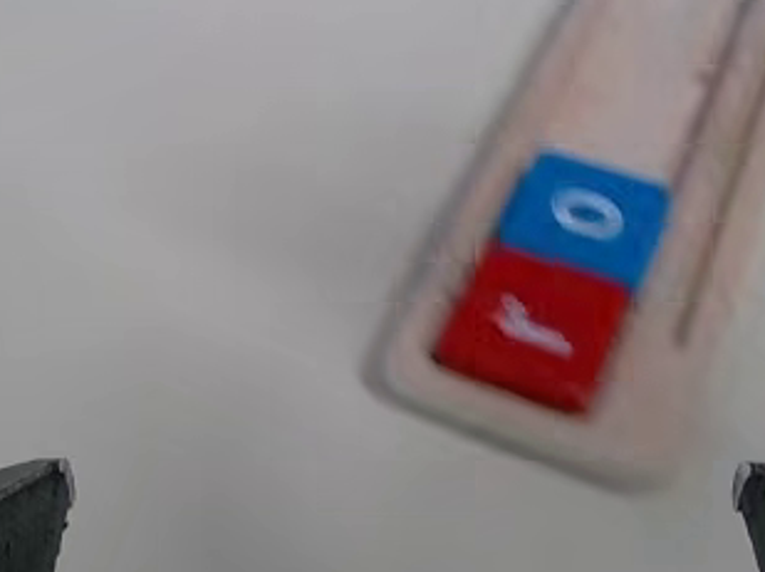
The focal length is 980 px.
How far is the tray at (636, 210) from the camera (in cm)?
20.6
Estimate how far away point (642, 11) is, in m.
0.24
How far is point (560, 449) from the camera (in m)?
0.18
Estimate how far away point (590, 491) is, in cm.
17.2
